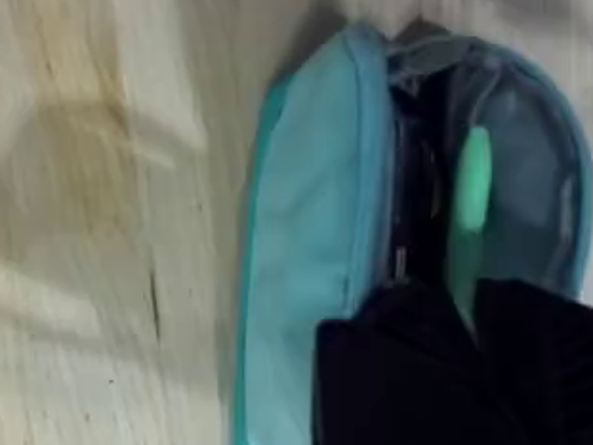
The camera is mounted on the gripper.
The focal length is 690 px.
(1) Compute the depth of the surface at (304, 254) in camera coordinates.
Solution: Close to 21.4 cm.
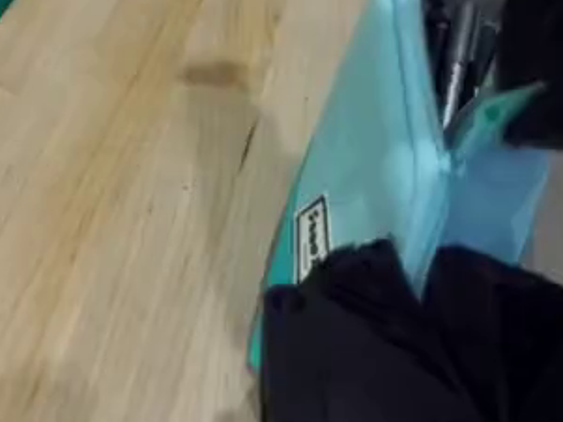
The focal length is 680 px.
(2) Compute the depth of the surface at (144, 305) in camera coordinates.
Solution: Close to 27.3 cm.
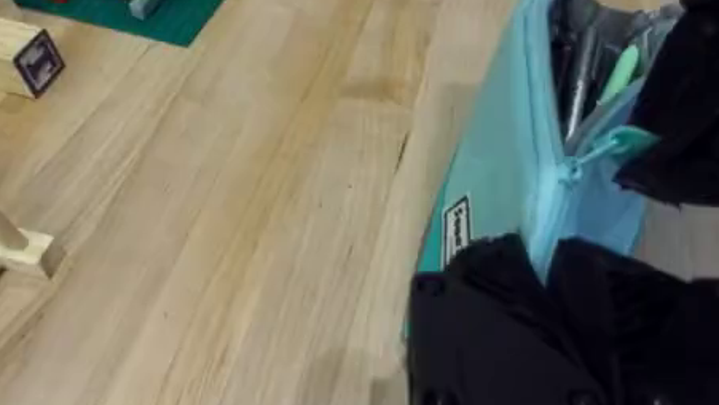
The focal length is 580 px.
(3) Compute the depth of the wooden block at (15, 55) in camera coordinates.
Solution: Close to 32.5 cm.
